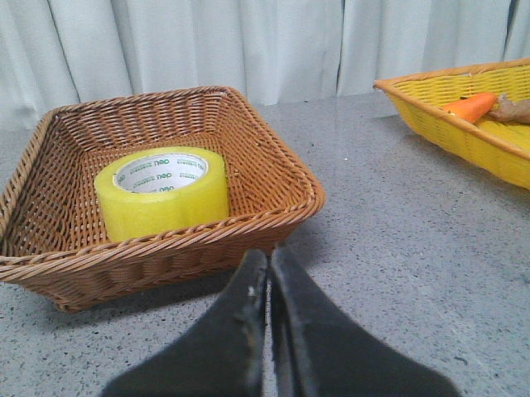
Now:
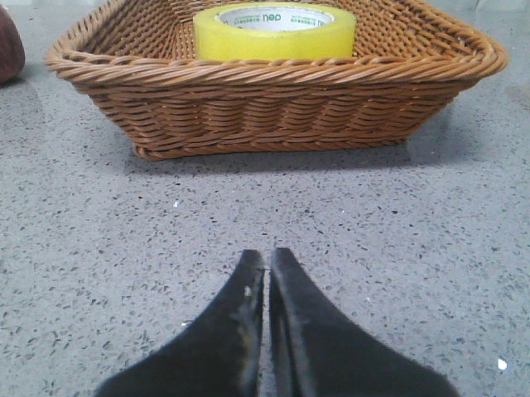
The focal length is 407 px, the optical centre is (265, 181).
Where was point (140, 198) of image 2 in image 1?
[66, 354]
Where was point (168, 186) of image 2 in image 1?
[88, 337]
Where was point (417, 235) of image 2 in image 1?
hidden
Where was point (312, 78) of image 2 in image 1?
[189, 244]
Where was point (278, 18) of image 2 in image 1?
[167, 162]
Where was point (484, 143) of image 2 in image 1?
[332, 244]
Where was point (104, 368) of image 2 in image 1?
out of view
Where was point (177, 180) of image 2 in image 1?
[95, 329]
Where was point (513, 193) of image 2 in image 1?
[347, 289]
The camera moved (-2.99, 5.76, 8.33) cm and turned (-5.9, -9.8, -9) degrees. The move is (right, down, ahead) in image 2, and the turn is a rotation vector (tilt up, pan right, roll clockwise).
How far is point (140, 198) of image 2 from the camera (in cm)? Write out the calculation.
Same point in image 1: (66, 354)
Lens distortion: small
Corrected for the turn = (66, 354) rotated by (5.9, 9.8, 9) degrees = (132, 272)
Parallax in y = 272 - 198 = 74 px
Pixels from centre = 272 - 181 = 91 px
Depth = (focal length * move down - pixels from centre * move ahead) / parallax = (407 * 5.76 - 91 * 8.33) / 74 = (2344.32 - 758.03) / 74 = 1586.29 / 74 = 21.4 cm
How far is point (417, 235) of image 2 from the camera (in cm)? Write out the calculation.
Same point in image 1: hidden, so can't triangulate
Estimated depth ≈ 19.7 cm
